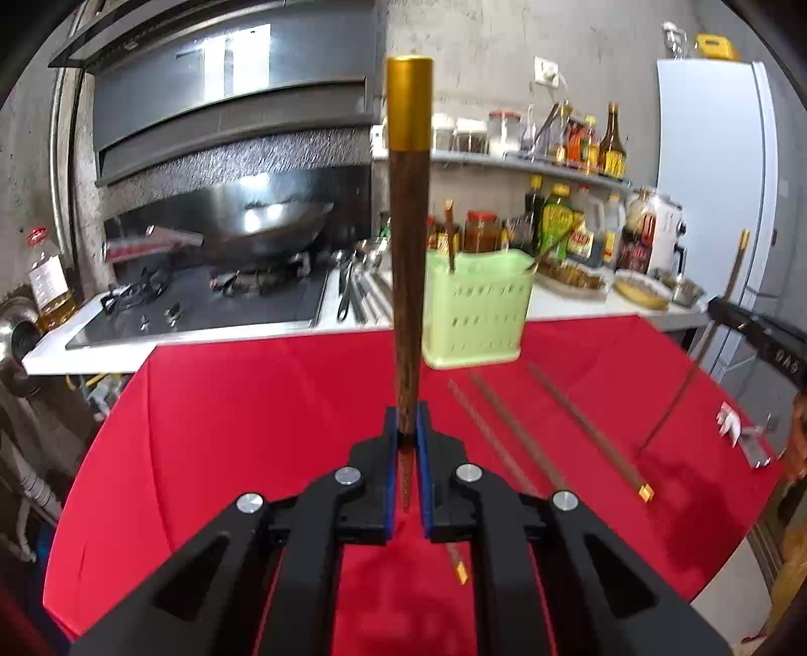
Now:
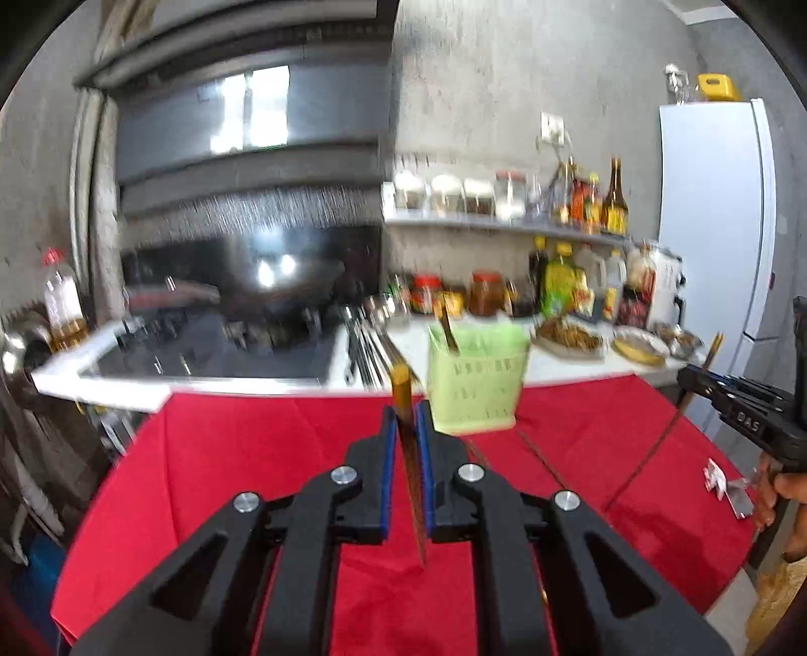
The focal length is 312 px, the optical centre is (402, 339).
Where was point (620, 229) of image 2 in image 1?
[618, 173]
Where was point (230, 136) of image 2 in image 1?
[211, 89]
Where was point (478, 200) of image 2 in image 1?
[471, 136]
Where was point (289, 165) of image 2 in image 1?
[273, 111]
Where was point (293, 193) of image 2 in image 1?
[279, 139]
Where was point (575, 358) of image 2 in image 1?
[576, 296]
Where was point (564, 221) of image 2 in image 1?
[560, 161]
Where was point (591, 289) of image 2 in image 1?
[590, 232]
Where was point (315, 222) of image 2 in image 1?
[302, 166]
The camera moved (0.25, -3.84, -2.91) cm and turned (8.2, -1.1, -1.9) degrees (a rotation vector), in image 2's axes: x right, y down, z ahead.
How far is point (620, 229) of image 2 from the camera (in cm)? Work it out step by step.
In image 1: (618, 173)
Lens distortion: too large to triangulate
Depth: about 75.8 cm
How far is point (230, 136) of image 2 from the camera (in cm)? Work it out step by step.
In image 1: (211, 89)
Lens distortion: too large to triangulate
Depth: about 61.6 cm
